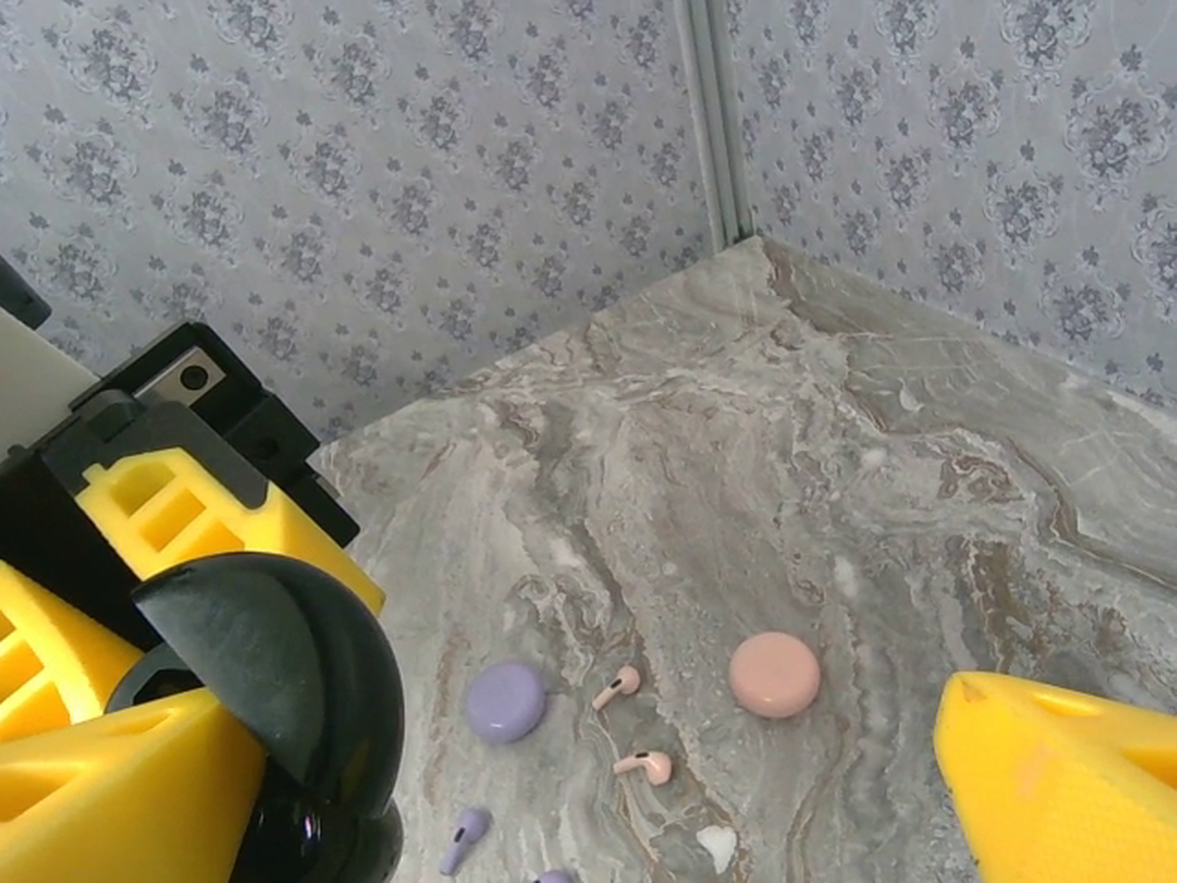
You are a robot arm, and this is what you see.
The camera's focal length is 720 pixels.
Reading the picture like a line of English text, which of the pink disc located at (775, 674) or the lilac disc located at (504, 701) would you reach last? The pink disc.
Scanning sideways across the image, starting from which edge, left or right, would the pink disc located at (775, 674) turn up sooner? Right.
